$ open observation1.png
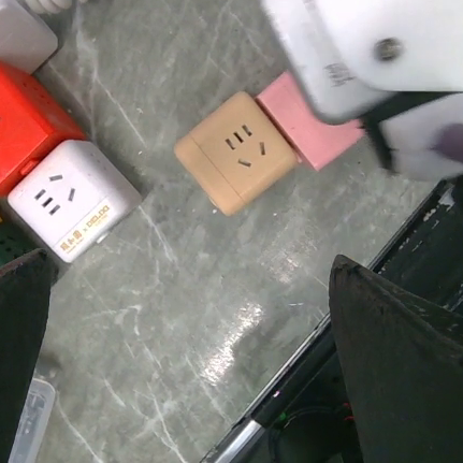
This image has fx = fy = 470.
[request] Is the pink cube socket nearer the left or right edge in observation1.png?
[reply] right
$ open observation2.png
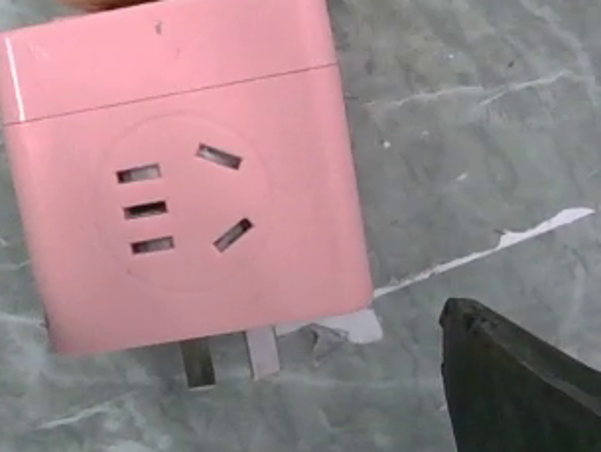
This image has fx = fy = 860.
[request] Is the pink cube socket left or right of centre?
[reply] left
